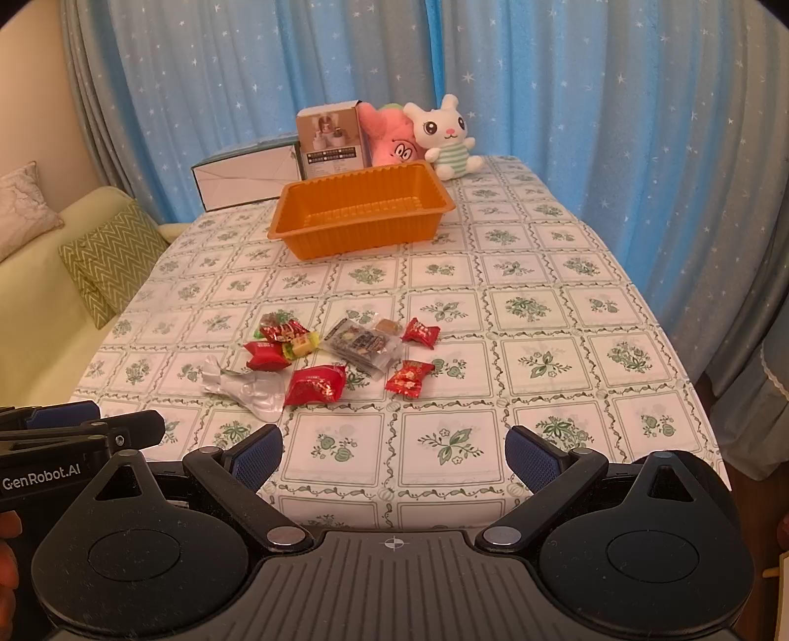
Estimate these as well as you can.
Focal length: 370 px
(1) Depth-wise, the small carton at (333, 141) or the red candy at (321, 383): which comes first? Format: JSON
Solution: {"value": "red candy"}
(2) With the gripper opened to 6.3 centimeters, will the red candy at (321, 383) fit between the fingers? Format: JSON
Solution: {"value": true}
